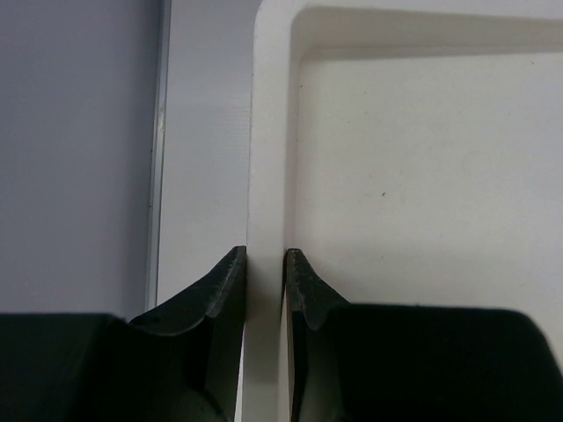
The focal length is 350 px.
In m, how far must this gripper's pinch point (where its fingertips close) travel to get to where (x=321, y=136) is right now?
0.061

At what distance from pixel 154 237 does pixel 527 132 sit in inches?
15.75

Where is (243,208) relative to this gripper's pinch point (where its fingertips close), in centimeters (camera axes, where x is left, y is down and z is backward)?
(3.6, -2.6, -26.6)

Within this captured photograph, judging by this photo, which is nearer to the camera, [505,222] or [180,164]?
[505,222]

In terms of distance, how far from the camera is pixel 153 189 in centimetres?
43.7

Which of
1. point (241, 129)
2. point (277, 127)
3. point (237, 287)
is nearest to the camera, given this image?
point (237, 287)

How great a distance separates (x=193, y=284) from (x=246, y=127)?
13.19 inches

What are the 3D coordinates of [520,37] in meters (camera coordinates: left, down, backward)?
(-0.104, -0.077, -0.146)

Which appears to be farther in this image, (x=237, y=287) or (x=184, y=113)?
(x=184, y=113)

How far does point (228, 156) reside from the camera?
1.363ft

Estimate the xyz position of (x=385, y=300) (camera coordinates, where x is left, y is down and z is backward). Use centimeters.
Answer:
(-5.1, 4.0, -16.2)

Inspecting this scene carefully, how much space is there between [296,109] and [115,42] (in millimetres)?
320

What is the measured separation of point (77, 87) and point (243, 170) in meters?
0.187

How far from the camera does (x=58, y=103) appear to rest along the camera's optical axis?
30.2 cm

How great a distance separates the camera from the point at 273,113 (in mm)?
132

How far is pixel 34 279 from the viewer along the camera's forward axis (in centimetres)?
29.7

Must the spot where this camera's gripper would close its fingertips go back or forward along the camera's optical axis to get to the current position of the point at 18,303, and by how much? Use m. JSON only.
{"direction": "forward", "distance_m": 0.133}

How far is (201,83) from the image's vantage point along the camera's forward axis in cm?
41.6

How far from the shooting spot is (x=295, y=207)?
0.159 meters

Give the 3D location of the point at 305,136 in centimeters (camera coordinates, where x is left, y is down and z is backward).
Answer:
(-1.3, -3.7, -16.0)

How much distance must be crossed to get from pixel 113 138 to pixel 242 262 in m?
0.328

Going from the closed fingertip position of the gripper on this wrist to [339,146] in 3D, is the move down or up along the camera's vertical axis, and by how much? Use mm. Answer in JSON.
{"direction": "up", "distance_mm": 49}

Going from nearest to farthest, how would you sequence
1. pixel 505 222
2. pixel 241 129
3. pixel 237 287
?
pixel 237 287
pixel 505 222
pixel 241 129

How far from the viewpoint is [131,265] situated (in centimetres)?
43.5

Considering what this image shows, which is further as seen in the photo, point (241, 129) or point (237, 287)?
point (241, 129)

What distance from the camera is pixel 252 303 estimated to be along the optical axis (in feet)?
0.437

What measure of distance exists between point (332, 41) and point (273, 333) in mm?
128
